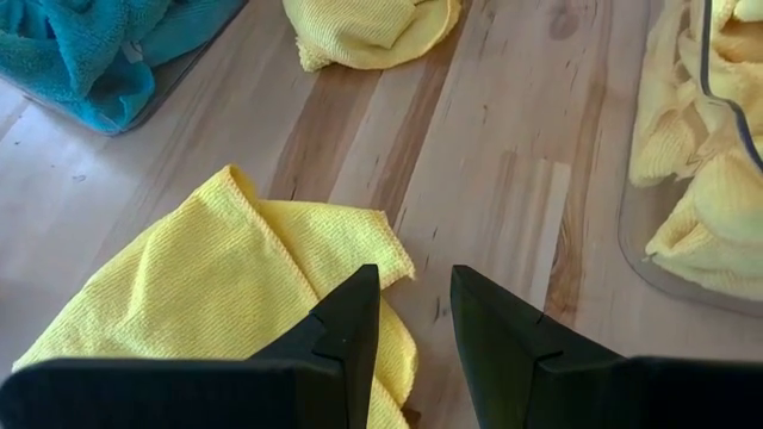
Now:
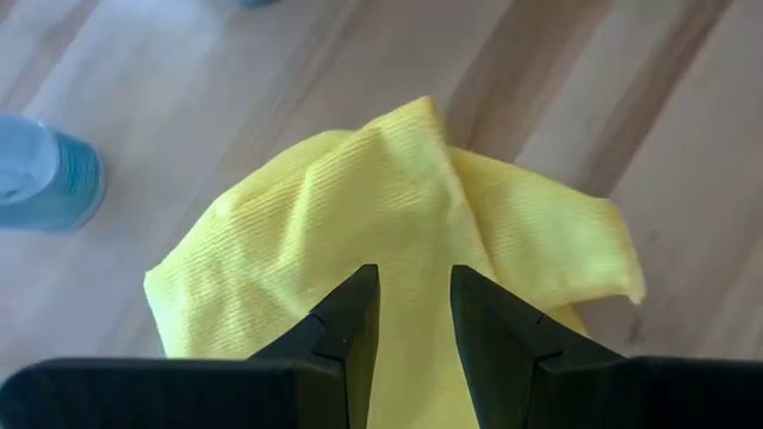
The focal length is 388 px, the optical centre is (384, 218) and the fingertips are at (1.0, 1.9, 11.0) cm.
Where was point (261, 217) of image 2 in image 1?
[111, 283]
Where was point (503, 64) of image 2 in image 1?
[309, 138]
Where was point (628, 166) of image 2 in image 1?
[406, 187]
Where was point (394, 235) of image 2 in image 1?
[224, 273]
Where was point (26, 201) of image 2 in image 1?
out of view
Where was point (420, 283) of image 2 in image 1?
[253, 307]
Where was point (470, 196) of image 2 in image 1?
[279, 230]
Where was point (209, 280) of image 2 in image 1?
[68, 349]
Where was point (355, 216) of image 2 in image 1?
[189, 264]
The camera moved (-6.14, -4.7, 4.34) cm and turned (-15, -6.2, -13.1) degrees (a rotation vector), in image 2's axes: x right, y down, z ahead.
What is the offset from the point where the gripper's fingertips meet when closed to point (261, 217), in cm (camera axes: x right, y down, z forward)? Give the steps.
Same point in image 1: (111, 283)
Lens distortion: small
Corrected for the turn = (111, 283) rotated by (15, 6.2, 13.1) degrees = (171, 125)
Shift in y = 125 - 217 = -92 px
Pixels from centre = 125 - 218 = -93 px
Depth = (focal length * move down - pixels from centre * move ahead) / shift = (388 * (-4.7) - (-93) * 4.34) / (-92) = (-1823.6 - (-403.62)) / (-92) = -1419.98 / (-92) = 15.4 cm
Right of the camera = (x - centre x) * depth / focal length = (261 - 384) * 15.4 / 388 = -4.9 cm
Down from the camera = (y - centre y) * depth / focal length = (217 - 218) * 15.4 / 388 = 0.0 cm
From the fingertips = (right, down, depth) - fingertips = (-4.9, 0.0, 15.4) - (1.0, 1.9, 11.0) = (-5.9, -1.9, 4.4) cm
Would closing now pinch that exact spot? no
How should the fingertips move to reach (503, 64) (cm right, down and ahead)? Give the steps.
Same point in image 1: (309, 138)
Lens distortion: small
Corrected for the turn = (309, 138) rotated by (15, 6.2, 13.1) degrees = (380, 14)
Shift in x = 380 - 503 = -123 px
Pixels from centre = 380 - 384 = -4 px
Depth = (focal length * move right - pixels from centre * move ahead) / shift = (388 * (-6.14) - (-4) * 4.34) / (-123) = (-2382.32 - (-17.36)) / (-123) = -2364.96 / (-123) = 19.2 cm
Right of the camera = (x - centre x) * depth / focal length = (503 - 384) * 19.2 / 388 = 5.9 cm
Down from the camera = (y - centre y) * depth / focal length = (64 - 218) * 19.2 / 388 = -7.6 cm
From the fingertips = (right, down, depth) - fingertips = (5.9, -7.6, 19.2) - (1.0, 1.9, 11.0) = (4.9, -9.5, 8.2) cm
Would closing now pinch that exact spot? no
